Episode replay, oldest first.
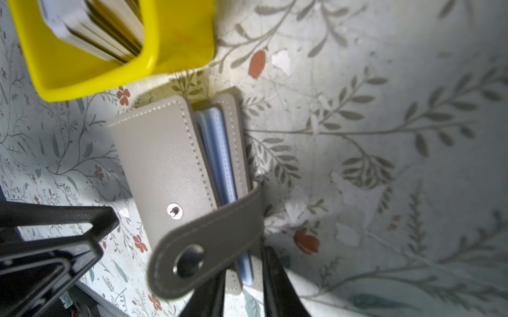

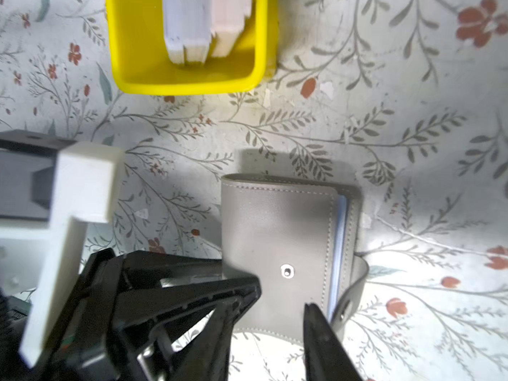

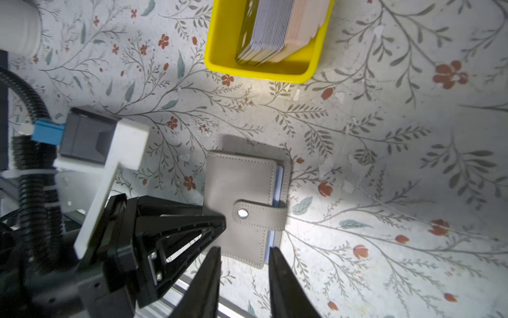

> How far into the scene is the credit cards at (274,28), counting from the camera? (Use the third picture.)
0.129 meters
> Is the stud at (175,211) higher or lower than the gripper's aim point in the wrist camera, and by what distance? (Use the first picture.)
0.020 meters up
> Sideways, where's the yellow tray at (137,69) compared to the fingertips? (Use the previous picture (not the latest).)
0.076 meters left
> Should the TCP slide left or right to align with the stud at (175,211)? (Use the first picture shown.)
left
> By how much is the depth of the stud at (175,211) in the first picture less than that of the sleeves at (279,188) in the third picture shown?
0.070 meters
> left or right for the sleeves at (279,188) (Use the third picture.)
right
